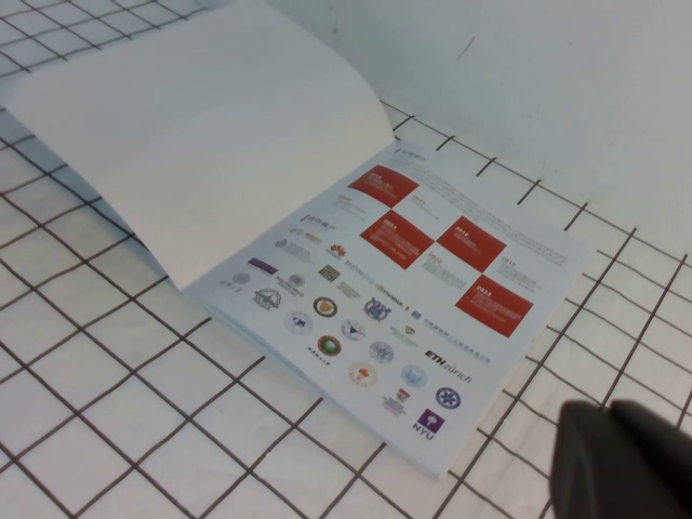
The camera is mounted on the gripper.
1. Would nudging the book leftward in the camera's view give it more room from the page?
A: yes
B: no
B
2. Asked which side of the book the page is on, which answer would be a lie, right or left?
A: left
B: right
B
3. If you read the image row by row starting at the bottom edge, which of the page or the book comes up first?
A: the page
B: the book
B
